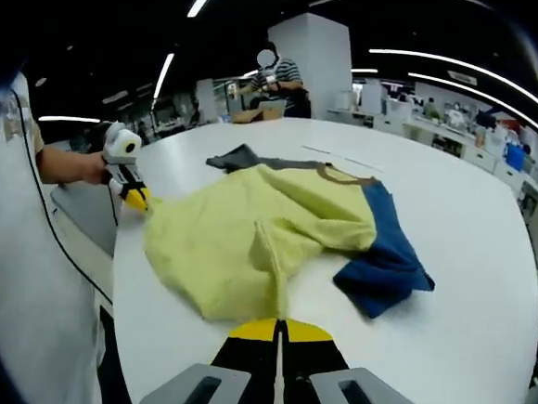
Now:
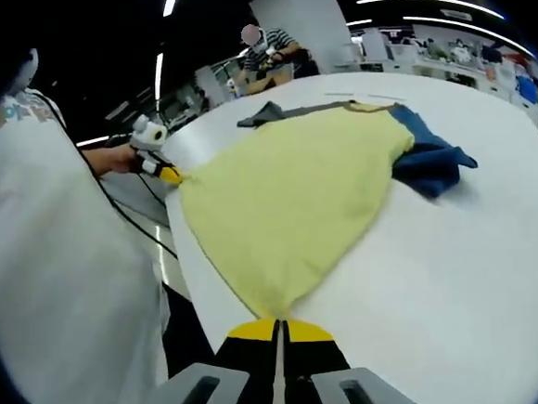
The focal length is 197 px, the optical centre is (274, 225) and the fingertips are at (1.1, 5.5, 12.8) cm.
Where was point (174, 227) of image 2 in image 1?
[120, 268]
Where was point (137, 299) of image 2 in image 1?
[75, 329]
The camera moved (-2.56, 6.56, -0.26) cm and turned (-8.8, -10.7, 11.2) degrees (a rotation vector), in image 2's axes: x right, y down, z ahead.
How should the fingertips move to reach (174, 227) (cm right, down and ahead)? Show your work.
Match in image 1: (120, 268)
Lens distortion: too large to triangulate
Estimated depth ≈ 27.1 cm
Right of the camera ≈ -15.2 cm
Down from the camera ≈ 0.2 cm
Offset = (right, down, depth) − fingertips = (-15.2, 0.2, 27.1) − (1.1, 5.5, 12.8) = (-16.3, -5.3, 14.3) cm
Between the fingers? no
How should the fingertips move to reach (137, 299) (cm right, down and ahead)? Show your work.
Match in image 1: (75, 329)
Lens distortion: too large to triangulate
Estimated depth ≈ 19.0 cm
Right of the camera ≈ -17.3 cm
Down from the camera ≈ 9.3 cm
Offset = (right, down, depth) − fingertips = (-17.3, 9.3, 19.0) − (1.1, 5.5, 12.8) = (-18.4, 3.8, 6.2) cm
Between the fingers? no
